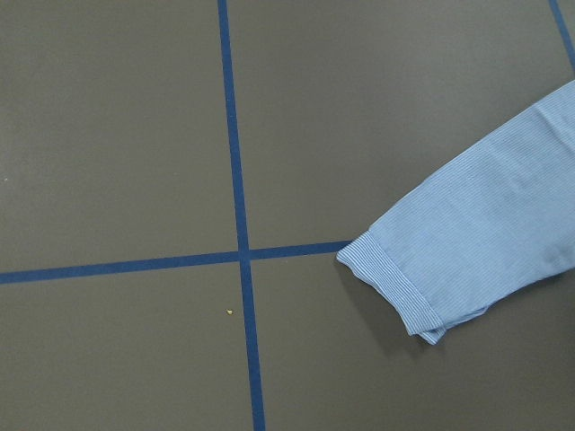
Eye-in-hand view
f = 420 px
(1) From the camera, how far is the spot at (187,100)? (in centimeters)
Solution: roughly 43.6 centimetres
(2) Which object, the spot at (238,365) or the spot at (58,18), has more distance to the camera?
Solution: the spot at (58,18)
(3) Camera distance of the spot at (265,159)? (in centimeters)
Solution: roughly 42.4 centimetres
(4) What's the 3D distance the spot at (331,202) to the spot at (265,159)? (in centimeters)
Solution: roughly 8.0 centimetres
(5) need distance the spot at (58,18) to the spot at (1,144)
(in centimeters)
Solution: roughly 15.5 centimetres
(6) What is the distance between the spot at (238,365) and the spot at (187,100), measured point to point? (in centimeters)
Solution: roughly 27.0 centimetres
